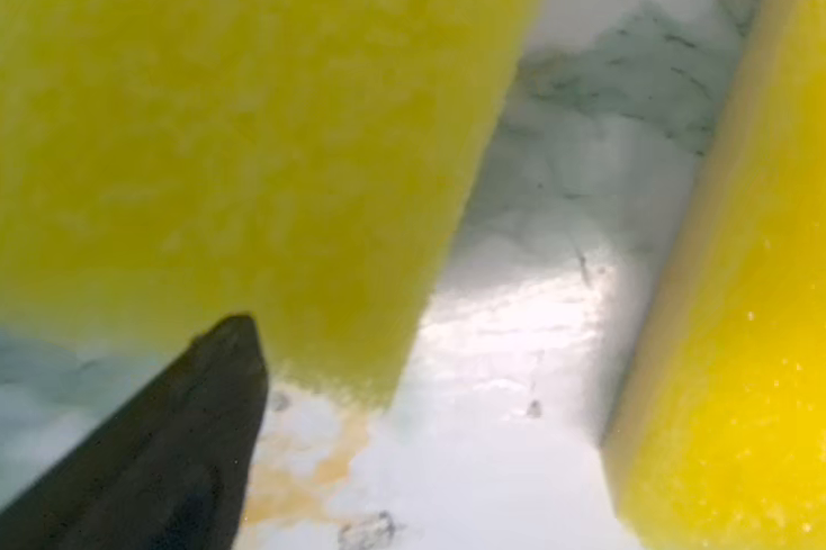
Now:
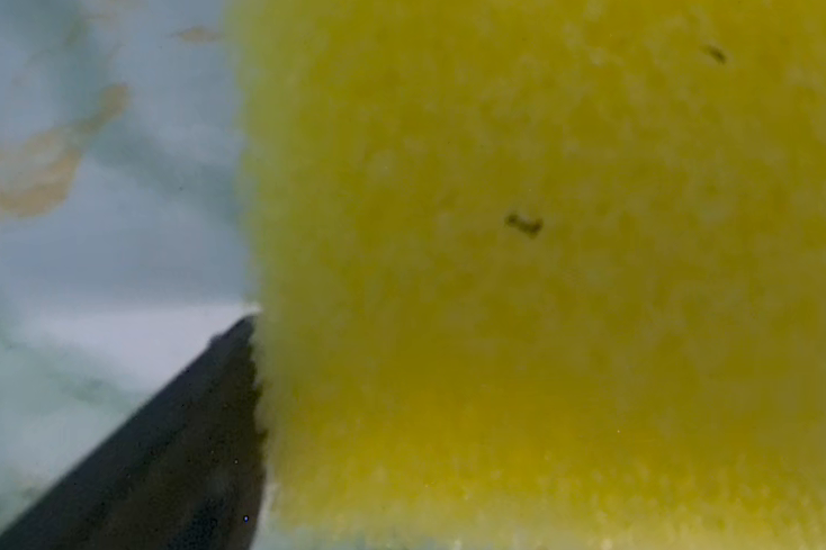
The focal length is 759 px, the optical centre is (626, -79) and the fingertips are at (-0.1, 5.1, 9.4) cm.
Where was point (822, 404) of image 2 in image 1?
[417, 195]
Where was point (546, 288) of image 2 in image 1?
[218, 41]
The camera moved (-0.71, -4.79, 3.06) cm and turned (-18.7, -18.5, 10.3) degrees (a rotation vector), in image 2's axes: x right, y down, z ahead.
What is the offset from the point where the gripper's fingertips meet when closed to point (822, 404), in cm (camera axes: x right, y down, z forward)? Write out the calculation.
Match in image 1: (417, 195)
Lens distortion: small
Corrected for the turn = (417, 195) rotated by (18.7, 18.5, -10.3) degrees = (699, -60)
Parallax in y = -60 - 404 = -464 px
Pixels from centre = -60 - (-79) = 19 px
Depth = (focal length * move down - pixels from centre * move ahead) / parallax = (759 * (-4.79) - 19 * 3.06) / (-464) = (-3635.61 - 58.14) / (-464) = -3693.75 / (-464) = 8.0 cm
Right of the camera: about 2.0 cm
Down from the camera: about 4.8 cm
Offset = (right, down, depth) - fingertips = (2.0, 4.8, 8.0) - (-0.1, 5.1, 9.4) = (2.1, -0.3, -1.4) cm
Is that point where the fingertips would close? maybe
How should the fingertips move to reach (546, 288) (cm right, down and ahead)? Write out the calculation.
Match in image 1: (218, 41)
Lens distortion: small
Corrected for the turn = (218, 41) rotated by (18.7, 18.5, -10.3) degrees = (501, -166)
Parallax in y = -166 - 288 = -454 px
Pixels from centre = -166 - (-79) = -87 px
Depth = (focal length * move down - pixels from centre * move ahead) / parallax = (759 * (-4.79) - (-87) * 3.06) / (-454) = (-3635.61 - (-266.22)) / (-454) = -3369.39 / (-454) = 7.4 cm
Right of the camera: about -0.8 cm
Down from the camera: about 3.4 cm
Offset = (right, down, depth) - fingertips = (-0.8, 3.4, 7.4) - (-0.1, 5.1, 9.4) = (-0.7, -1.7, -2.0) cm
Is that point where the fingertips would close? no
